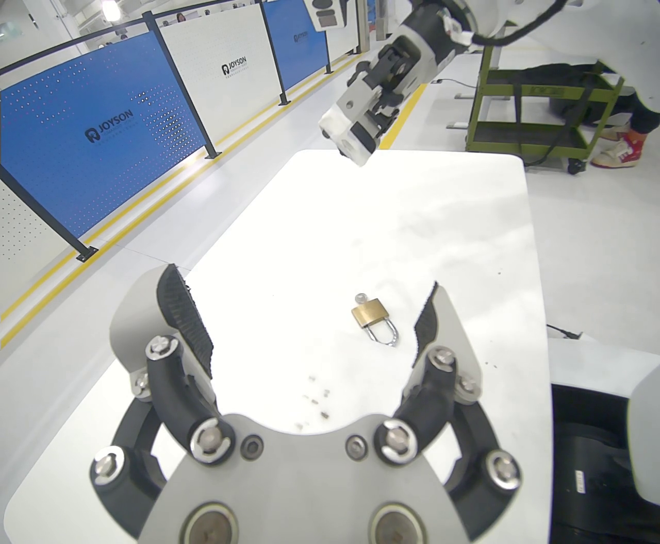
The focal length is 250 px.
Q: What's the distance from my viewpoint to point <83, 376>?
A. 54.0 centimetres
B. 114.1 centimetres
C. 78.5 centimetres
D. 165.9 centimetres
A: B.
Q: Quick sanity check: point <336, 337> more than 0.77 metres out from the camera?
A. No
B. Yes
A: A.
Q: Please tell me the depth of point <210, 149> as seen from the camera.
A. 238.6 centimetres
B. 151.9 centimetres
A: A.
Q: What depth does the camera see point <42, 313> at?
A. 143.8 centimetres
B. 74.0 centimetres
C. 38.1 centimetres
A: A.
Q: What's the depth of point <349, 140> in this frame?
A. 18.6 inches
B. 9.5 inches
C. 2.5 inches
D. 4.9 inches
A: B.
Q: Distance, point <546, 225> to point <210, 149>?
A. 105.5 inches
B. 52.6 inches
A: A.
